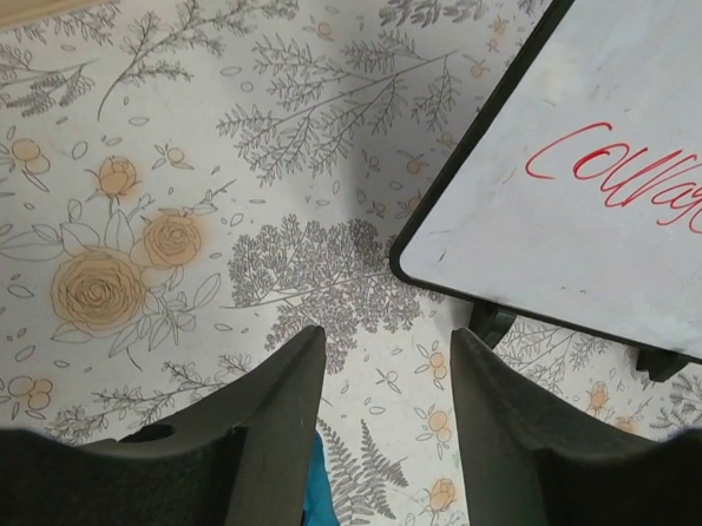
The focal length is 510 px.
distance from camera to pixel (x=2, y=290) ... 23.5 cm
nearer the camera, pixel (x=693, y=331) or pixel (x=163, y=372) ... pixel (x=163, y=372)
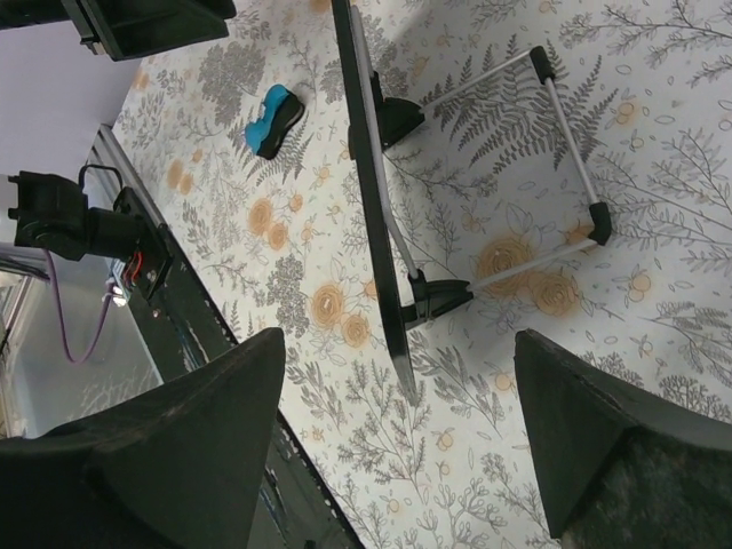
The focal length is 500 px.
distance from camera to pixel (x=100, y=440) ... 6.8 cm
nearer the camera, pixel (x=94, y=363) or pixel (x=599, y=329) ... pixel (x=599, y=329)
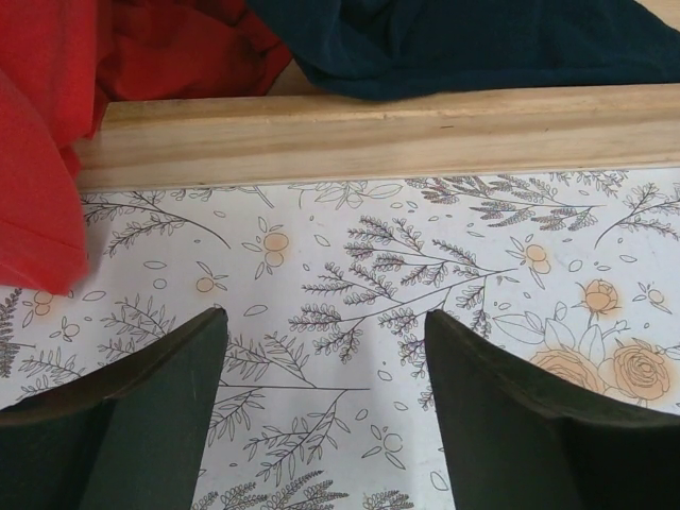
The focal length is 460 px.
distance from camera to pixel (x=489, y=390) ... 9.2 cm
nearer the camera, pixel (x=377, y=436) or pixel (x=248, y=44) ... pixel (x=377, y=436)
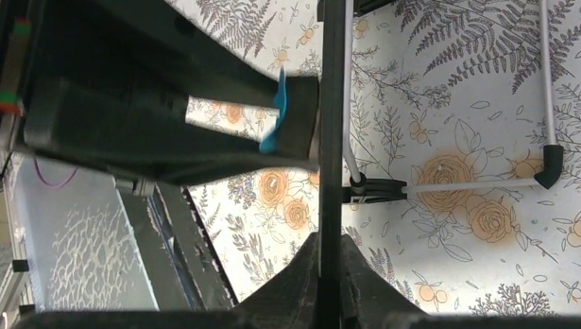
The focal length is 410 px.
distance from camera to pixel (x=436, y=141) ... 28.3 cm
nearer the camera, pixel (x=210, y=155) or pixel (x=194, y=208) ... pixel (x=210, y=155)
